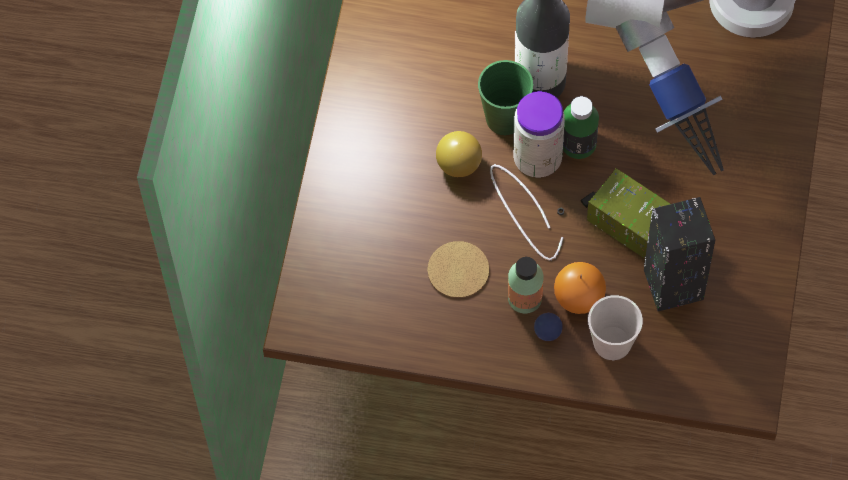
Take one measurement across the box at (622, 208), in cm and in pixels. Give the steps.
Real size ≈ 9.0 cm
Edge pixels: (597, 191), (649, 226)
Size in the image = √((649 − 597)² + (226 − 191)²) = 63 px
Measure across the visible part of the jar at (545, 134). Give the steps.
Real size ≈ 6.9 cm
Edge pixels: (514, 134), (563, 134)
Size in the image = 563 − 514 = 49 px
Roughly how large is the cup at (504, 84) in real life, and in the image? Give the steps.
Real size ≈ 10.3 cm
Edge pixels: (487, 124), (515, 62)
Size in the image = √((515 − 487)² + (124 − 62)²) = 68 px
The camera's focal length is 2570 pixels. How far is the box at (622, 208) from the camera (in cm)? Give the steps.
Distance = focal length × real size / size in the image = 2570 × 9.0 / 63 = 367.1 cm
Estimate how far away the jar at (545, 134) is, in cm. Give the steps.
Distance = focal length × real size / size in the image = 2570 × 6.9 / 49 = 361.9 cm
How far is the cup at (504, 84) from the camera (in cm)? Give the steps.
Distance = focal length × real size / size in the image = 2570 × 10.3 / 68 = 389.3 cm
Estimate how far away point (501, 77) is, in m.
3.723
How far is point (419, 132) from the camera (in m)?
3.763
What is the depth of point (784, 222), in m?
3.690
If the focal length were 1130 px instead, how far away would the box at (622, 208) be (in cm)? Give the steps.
Distance = focal length × real size / size in the image = 1130 × 9.0 / 63 = 161.4 cm
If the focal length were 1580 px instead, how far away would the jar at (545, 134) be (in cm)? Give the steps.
Distance = focal length × real size / size in the image = 1580 × 6.9 / 49 = 222.5 cm
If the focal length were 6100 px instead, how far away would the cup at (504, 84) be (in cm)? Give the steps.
Distance = focal length × real size / size in the image = 6100 × 10.3 / 68 = 924.0 cm
